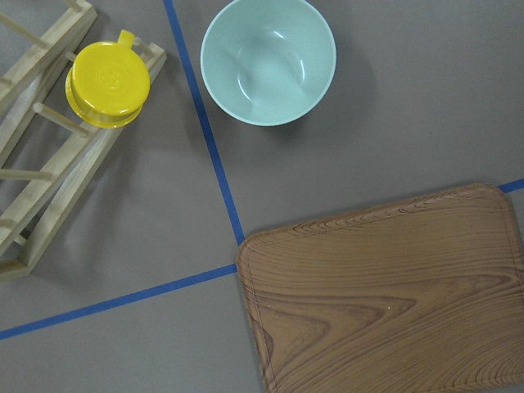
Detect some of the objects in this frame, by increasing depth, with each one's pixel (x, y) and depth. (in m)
yellow cup: [107, 83]; 0.331 m
brown wooden tray: [423, 294]; 0.403 m
light green bowl: [264, 62]; 0.422 m
wooden rack: [31, 221]; 0.448 m

